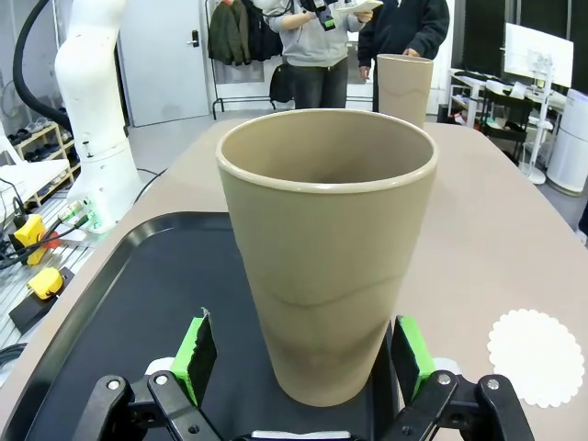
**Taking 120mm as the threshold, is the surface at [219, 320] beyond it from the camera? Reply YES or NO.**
YES

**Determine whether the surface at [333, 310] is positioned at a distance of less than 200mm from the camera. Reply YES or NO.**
YES

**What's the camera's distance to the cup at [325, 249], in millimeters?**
104mm

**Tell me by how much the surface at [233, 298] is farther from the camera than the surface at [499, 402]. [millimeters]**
196mm

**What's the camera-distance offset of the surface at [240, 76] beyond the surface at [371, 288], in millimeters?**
3688mm

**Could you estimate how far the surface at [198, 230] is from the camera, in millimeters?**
352mm

